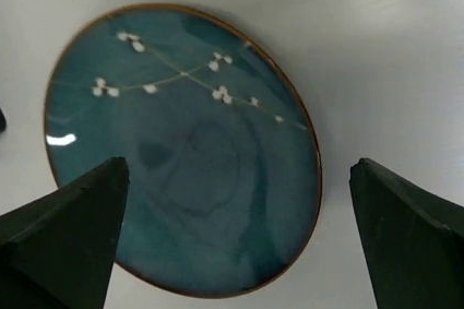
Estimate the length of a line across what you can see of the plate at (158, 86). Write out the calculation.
Physical size ≈ 21.0 cm
Edges: (90, 25), (281, 272)
Apparent size = √((281 - 90)² + (272 - 25)²) = 312 px
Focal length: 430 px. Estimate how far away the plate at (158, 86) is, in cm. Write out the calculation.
Depth = focal length × physical size / apparent size = 430 × 21.0 / 312 = 28.9 cm
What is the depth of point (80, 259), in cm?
10.3
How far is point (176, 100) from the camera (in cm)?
30.0
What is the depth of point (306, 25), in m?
0.259
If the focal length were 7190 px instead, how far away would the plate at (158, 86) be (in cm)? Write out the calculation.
Depth = focal length × physical size / apparent size = 7190 × 21.0 / 312 = 483.9 cm
